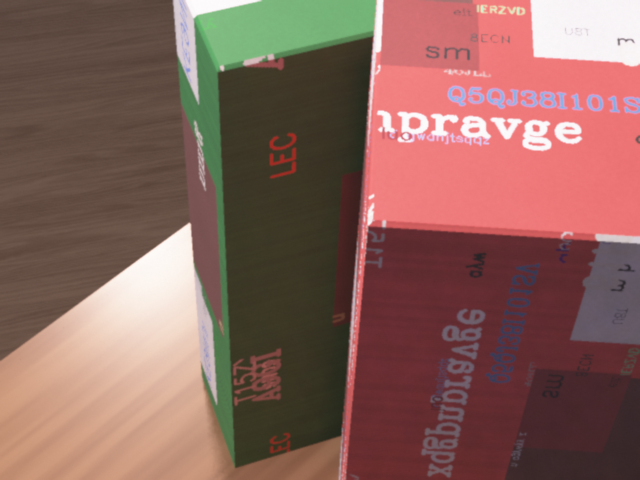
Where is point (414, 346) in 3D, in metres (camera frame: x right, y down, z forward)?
(0.018, 0.020, 0.255)

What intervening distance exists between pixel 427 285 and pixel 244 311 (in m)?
0.13

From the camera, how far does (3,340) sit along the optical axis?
6.374ft

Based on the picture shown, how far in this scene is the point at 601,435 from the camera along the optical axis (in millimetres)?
277

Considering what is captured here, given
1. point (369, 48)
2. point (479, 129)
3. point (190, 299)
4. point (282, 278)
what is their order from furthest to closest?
point (190, 299) > point (282, 278) > point (369, 48) > point (479, 129)

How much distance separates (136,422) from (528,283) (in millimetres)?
230

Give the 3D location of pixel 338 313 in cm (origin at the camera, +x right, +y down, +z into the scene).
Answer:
(0.5, 2.1, 38.2)

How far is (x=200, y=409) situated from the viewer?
0.44 metres

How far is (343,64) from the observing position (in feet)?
1.00

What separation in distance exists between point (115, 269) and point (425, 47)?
71.05 inches

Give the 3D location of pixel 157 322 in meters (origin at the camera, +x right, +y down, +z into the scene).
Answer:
(-0.056, 0.028, 0.465)

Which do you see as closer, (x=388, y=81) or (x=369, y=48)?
(x=388, y=81)

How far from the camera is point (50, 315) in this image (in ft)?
6.47

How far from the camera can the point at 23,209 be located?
2093mm

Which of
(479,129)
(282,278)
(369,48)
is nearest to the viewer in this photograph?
(479,129)

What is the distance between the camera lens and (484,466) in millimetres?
289

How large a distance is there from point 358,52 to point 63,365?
196 mm

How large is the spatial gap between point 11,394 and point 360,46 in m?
0.20

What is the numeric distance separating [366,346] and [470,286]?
0.03 meters

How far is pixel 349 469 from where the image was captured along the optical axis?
0.29 metres

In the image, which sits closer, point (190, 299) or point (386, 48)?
point (386, 48)

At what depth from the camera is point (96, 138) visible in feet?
7.18

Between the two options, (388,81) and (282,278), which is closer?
(388,81)
